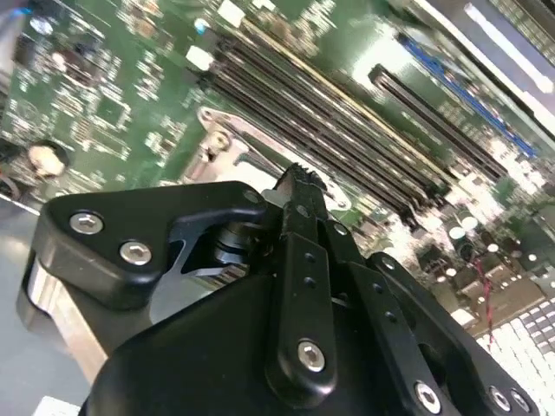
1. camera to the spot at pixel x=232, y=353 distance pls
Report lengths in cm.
Approx. 6.4 centimetres
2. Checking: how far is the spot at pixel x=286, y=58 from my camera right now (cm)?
Approx. 16.3 centimetres
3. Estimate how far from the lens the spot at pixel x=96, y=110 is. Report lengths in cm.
Approx. 18.7 centimetres
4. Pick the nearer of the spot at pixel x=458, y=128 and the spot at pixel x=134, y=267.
The spot at pixel x=134, y=267
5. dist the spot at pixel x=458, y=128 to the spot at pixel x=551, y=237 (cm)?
Approx. 8.4 centimetres
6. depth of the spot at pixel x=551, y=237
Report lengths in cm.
Approx. 19.0 centimetres
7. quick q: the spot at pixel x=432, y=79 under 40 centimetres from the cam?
Yes
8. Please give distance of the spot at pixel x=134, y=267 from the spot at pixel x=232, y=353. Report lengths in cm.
Approx. 2.5 centimetres
